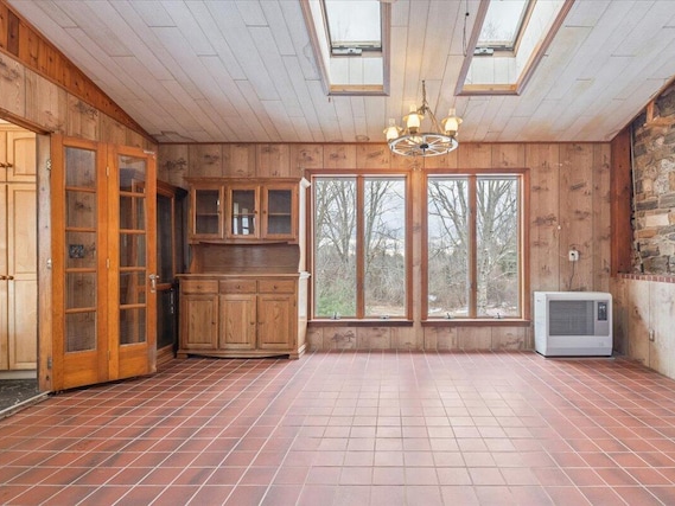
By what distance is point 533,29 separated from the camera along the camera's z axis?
3572mm

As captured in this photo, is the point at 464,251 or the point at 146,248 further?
the point at 464,251

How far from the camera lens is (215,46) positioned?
336 cm

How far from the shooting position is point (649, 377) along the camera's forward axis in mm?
3894

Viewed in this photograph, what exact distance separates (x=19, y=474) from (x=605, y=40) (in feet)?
16.6

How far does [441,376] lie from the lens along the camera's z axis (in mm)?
3898

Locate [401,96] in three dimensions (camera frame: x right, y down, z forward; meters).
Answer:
(0.64, -1.58, 4.07)

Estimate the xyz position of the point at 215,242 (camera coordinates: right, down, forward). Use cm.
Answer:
(-145, -13, 479)

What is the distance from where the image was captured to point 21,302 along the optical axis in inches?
150

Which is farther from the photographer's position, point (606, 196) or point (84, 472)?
point (606, 196)

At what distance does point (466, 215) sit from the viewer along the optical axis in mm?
5088

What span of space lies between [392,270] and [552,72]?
8.73 feet

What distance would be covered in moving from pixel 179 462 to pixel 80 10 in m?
3.24

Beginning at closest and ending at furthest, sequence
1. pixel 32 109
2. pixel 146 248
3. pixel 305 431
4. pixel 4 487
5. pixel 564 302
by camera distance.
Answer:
pixel 4 487 → pixel 305 431 → pixel 32 109 → pixel 146 248 → pixel 564 302

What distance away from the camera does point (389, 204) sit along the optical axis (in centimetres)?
512

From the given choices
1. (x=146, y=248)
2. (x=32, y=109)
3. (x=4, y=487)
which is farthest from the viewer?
(x=146, y=248)

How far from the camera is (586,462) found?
2294mm

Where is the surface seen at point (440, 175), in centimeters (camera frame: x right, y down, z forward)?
(128, -96, 505)

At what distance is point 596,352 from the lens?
4.58m

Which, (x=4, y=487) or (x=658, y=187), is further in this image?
(x=658, y=187)

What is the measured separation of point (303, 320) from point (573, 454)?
304 centimetres

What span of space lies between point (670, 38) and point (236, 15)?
3.53 metres

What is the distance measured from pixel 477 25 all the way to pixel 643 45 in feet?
4.99
